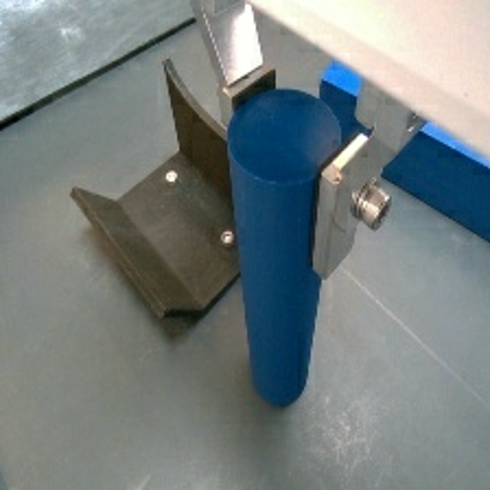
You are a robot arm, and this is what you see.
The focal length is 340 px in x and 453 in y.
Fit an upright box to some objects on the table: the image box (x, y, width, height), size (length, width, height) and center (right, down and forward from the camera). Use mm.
1. dark metal bracket: [72, 61, 166, 256]; [118, 105, 58]; [-55, -15, 274] mm

